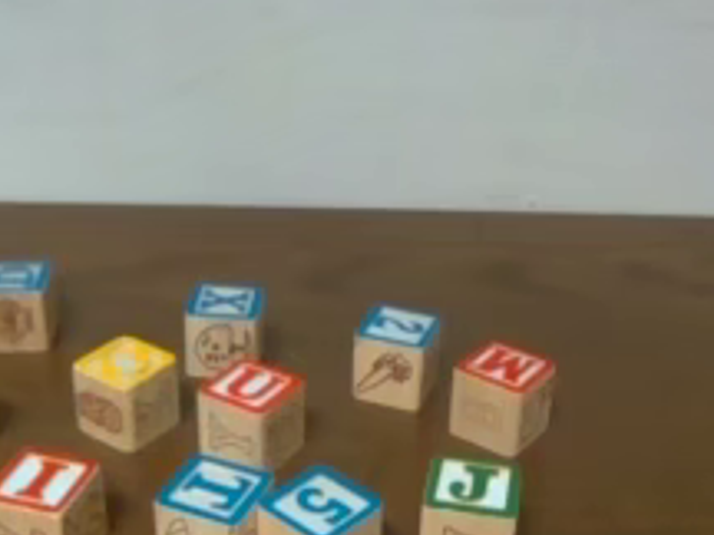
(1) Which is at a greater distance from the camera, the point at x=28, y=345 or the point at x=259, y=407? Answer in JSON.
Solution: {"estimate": "point at x=28, y=345"}
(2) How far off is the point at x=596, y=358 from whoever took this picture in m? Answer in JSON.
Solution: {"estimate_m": 0.480}
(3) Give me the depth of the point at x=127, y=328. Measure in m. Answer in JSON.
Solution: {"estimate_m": 0.490}
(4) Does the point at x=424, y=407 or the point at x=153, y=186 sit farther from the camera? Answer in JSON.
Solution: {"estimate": "point at x=153, y=186"}
